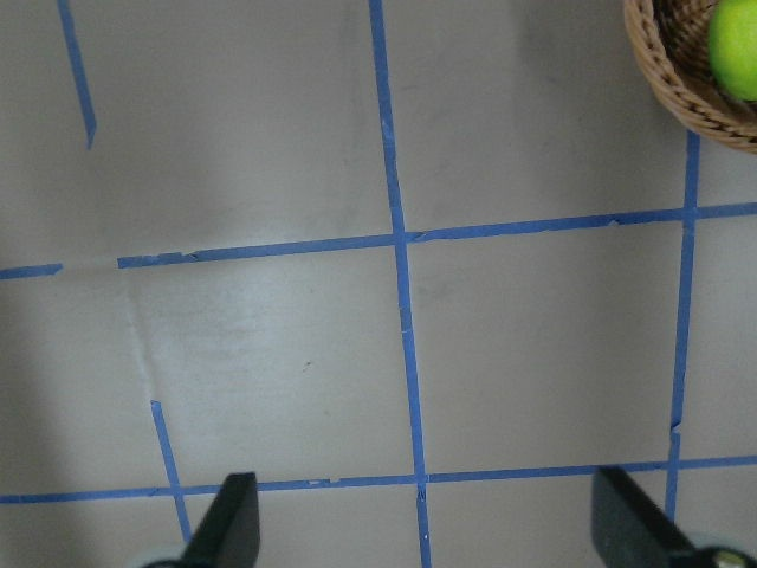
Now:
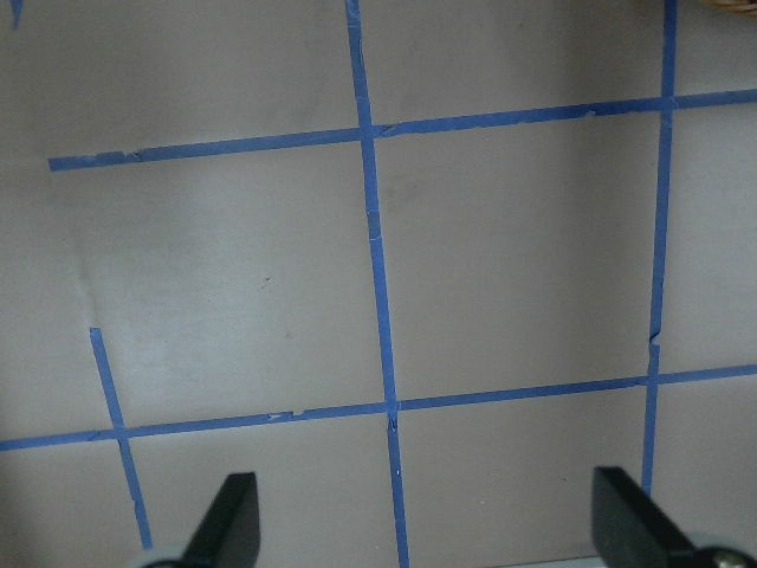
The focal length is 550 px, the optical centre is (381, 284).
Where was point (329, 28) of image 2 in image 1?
[366, 148]
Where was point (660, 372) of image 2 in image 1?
[681, 458]
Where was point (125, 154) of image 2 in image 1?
[184, 255]
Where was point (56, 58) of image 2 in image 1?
[124, 173]
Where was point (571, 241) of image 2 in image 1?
[594, 337]
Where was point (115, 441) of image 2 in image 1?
[171, 498]
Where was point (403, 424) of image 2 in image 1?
[432, 495]
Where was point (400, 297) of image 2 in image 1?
[429, 383]
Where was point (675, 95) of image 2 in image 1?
[698, 206]
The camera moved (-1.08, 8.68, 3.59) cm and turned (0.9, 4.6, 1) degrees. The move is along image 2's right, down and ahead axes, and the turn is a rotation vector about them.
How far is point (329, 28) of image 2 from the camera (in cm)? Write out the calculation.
Match in image 1: (366, 148)
Lens distortion: small
Without the rotation = (366, 148) rotated by (-0.9, -4.6, -1) degrees = (319, 157)
Parallax in y = 157 - 28 = 129 px
Pixels from centre = 157 - 284 = -127 px
Depth = (focal length * move down - pixels from centre * move ahead) / parallax = (550 * 8.68 - (-127) * 3.59) / 129 = (4774 - (-455.93)) / 129 = 5229.93 / 129 = 40.5 cm
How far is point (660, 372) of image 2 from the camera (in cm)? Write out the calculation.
Match in image 1: (681, 458)
Lens distortion: small
Without the rotation = (681, 458) rotated by (-0.9, -4.6, -1) degrees = (630, 456)
Parallax in y = 456 - 372 = 84 px
Pixels from centre = 456 - 284 = 172 px
Depth = (focal length * move down - pixels from centre * move ahead) / parallax = (550 * 8.68 - 172 * 3.59) / 84 = (4774 - 617.48) / 84 = 4156.52 / 84 = 49.5 cm
